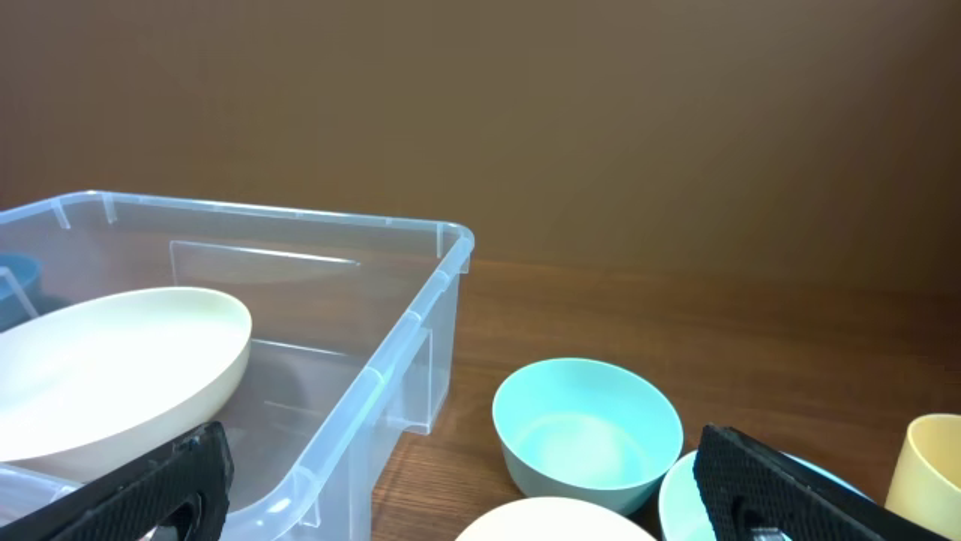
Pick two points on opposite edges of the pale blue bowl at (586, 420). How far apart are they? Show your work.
Physical size ≈ 11.5 cm
Edges: (492, 416), (679, 449)
Apparent size = √((679 − 492)² + (449 − 416)²) = 190 px
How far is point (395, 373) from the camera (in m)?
0.22
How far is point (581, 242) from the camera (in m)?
0.62
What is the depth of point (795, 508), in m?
0.07
